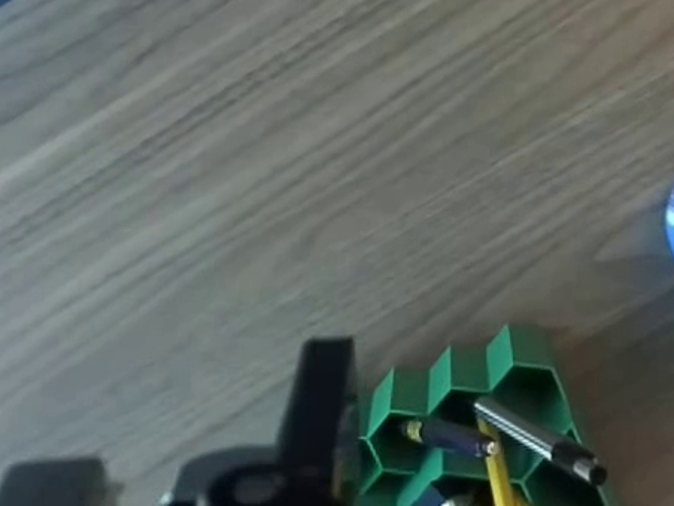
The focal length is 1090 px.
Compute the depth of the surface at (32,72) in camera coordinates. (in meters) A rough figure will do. 0.44 m
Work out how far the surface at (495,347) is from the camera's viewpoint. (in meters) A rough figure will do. 0.44 m
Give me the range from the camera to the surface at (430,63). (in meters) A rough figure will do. 0.42 m
